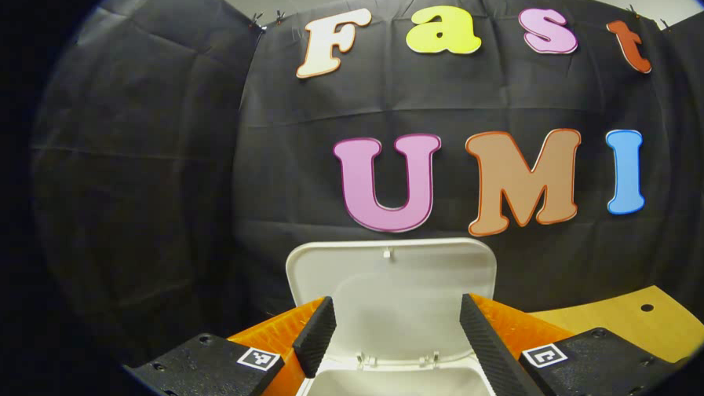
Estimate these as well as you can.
The spot at pixel x=559, y=140 is at a depth of 17.1 inches.
The spot at pixel x=551, y=221 is at a depth of 19.3 inches.
The spot at pixel x=259, y=267 is at a depth of 33.6 inches.
The spot at pixel x=392, y=330 is at a depth of 10.5 inches.
The spot at pixel x=348, y=331 is at a depth of 11.0 inches.
